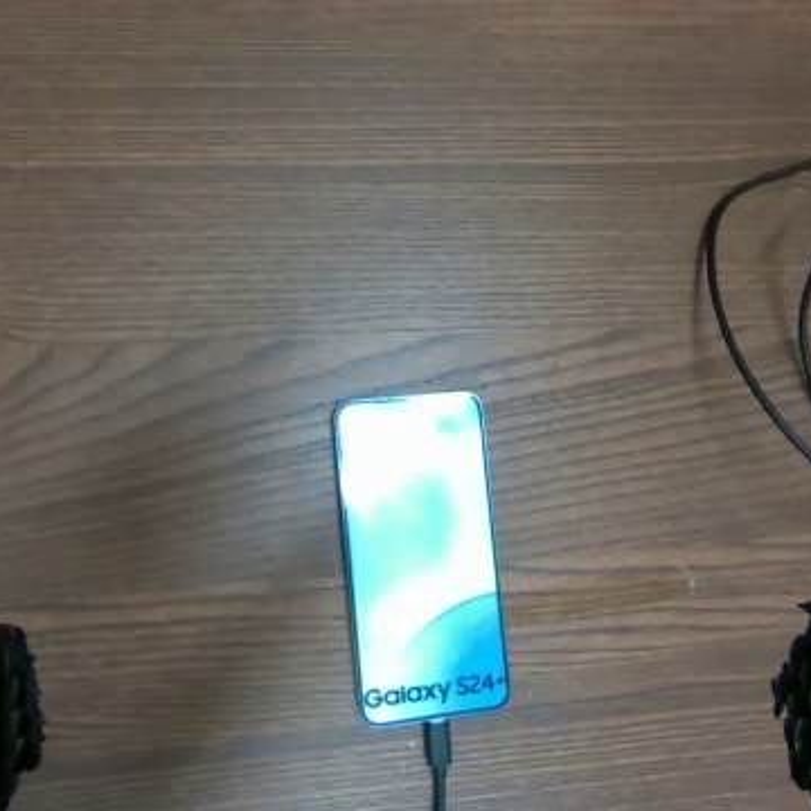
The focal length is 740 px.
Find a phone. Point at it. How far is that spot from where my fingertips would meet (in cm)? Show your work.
Where the fingertips would meet: pixel (381, 666), depth: about 9.5 cm
Phone: pixel (415, 487), depth: about 36.5 cm
Forward = object depth - fingertip depth = 36.5 - 9.5 = 27.0 cm
Right of the fingertips: about 1.4 cm
Down from the fingertips: about 0.6 cm
Straight-line distance = sqrt(forward^2 + right^2 + down^2) = sqrt(27.0^2 + 1.4^2 + 0.6^2) = 27.0 cm
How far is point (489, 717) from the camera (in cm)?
36.9
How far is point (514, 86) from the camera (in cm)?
40.6
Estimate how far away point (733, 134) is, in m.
0.427
